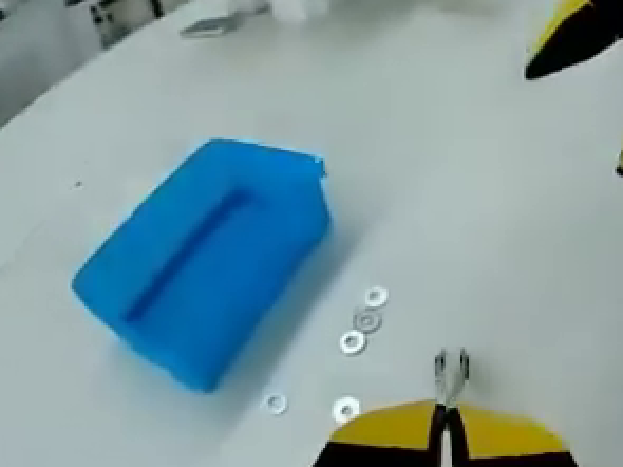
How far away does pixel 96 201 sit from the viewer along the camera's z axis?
0.46m

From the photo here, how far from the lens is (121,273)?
31.2 centimetres

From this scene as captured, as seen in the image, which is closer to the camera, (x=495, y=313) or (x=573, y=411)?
(x=573, y=411)

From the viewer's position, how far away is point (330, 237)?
323mm

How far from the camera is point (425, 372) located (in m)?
0.23

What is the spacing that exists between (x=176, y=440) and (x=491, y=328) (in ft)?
0.66

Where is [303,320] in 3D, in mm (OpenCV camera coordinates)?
(-7, 54, 280)

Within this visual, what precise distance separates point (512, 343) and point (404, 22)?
523 millimetres

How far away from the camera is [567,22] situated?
14.9cm

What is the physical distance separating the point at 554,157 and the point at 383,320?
196 millimetres

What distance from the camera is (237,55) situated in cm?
64.3

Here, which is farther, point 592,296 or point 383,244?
point 383,244

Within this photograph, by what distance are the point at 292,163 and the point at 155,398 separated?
0.19m

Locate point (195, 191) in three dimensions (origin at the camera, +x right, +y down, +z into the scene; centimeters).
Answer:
(-9.6, -3.2, 35.6)

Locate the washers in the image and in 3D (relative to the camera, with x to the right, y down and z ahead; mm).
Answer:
(364, 324), at (30, 55, 265)

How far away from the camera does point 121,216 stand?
42.1 cm

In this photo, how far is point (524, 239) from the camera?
27.0 cm

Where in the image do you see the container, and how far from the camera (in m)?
[203, 256], 0.341 m

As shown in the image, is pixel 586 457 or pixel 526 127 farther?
pixel 526 127
